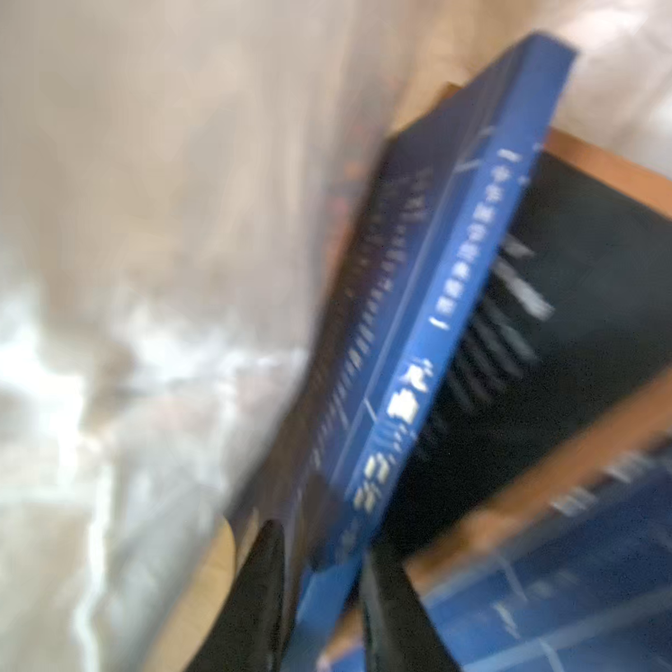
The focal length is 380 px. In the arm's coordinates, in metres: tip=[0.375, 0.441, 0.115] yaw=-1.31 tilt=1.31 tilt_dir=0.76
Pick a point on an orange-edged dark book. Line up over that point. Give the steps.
Orange-edged dark book: pixel (602, 325)
Spot straight below the gripper: (323, 543)
Error right in the image ≈ 0.061 m
Error up in the image ≈ 0.040 m
Image right, in the arm's axes = (cos(yaw), sin(yaw)) = (cos(-1.31), sin(-1.31)) = (0.258, -0.966)
Image up, in the arm's axes = (-sin(yaw), cos(yaw)) = (0.966, 0.258)
Move = error right * image right + error up * image up = 0.061 * (0.258, -0.966) + 0.040 * (0.966, 0.258) = (0.054, -0.049) m
Target = tip + move = (0.375, 0.441) + (0.054, -0.049) = (0.429, 0.392) m
Distance to move = sqrt(0.054^2 + (-0.049)^2) = 0.073 m
Lined up to begin with (within 0.02 m)? 0.073 >= 0.02, so no
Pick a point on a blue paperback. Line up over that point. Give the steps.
Blue paperback: pixel (446, 262)
Spot straight below the gripper: (323, 543)
Error right in the image ≈ 0.054 m
Error up in the image ≈ 0.046 m
Image right, in the arm's axes = (cos(yaw), sin(yaw)) = (cos(-1.31), sin(-1.31)) = (0.258, -0.966)
Image up, in the arm's axes = (-sin(yaw), cos(yaw)) = (0.966, 0.258)
Move = error right * image right + error up * image up = 0.054 * (0.258, -0.966) + 0.046 * (0.966, 0.258) = (0.058, -0.040) m
Target = tip + move = (0.375, 0.441) + (0.058, -0.040) = (0.433, 0.401) m
Distance to move = sqrt(0.058^2 + (-0.040)^2) = 0.070 m
Lined up to begin with (within 0.02 m)? 0.070 >= 0.02, so no
